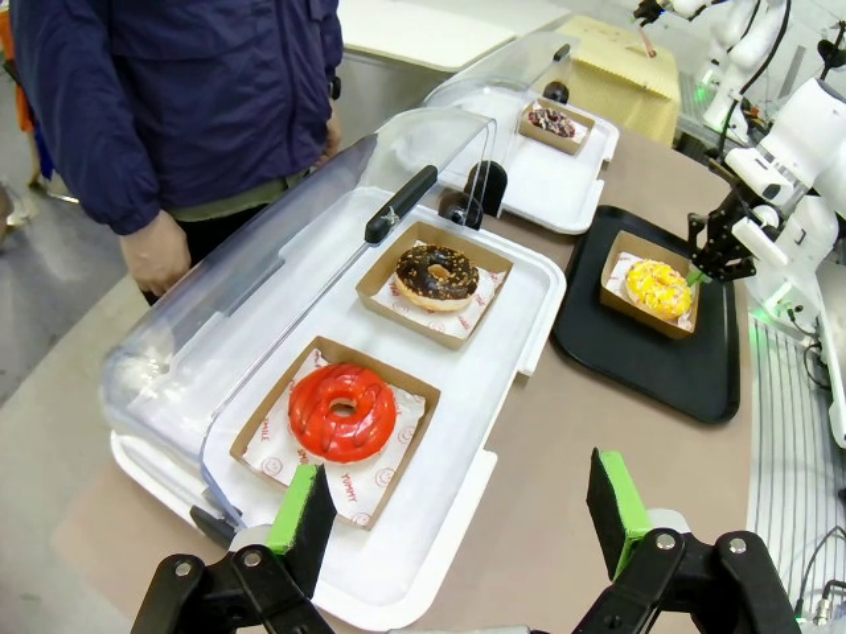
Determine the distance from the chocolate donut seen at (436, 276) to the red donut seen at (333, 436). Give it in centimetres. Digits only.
22.4

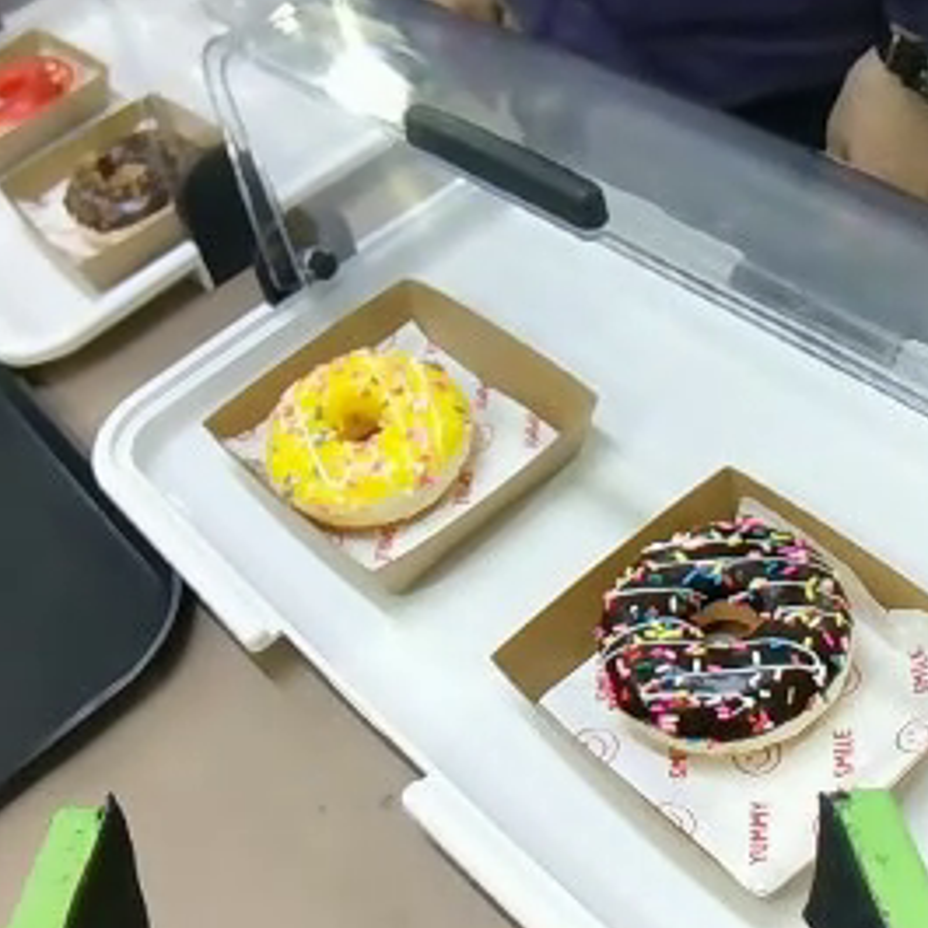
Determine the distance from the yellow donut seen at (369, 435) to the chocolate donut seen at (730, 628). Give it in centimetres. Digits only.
21.0

